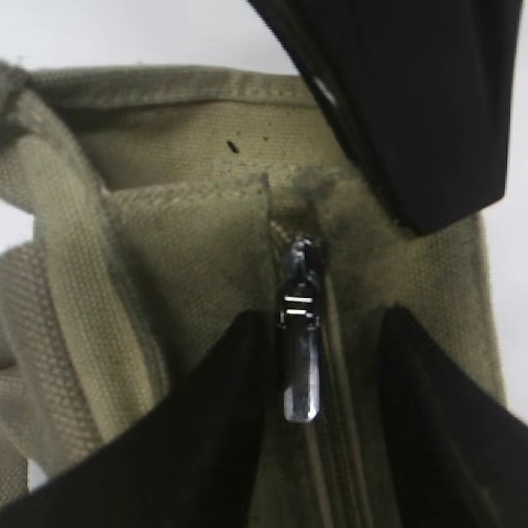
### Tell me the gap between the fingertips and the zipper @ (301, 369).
1.0 centimeters

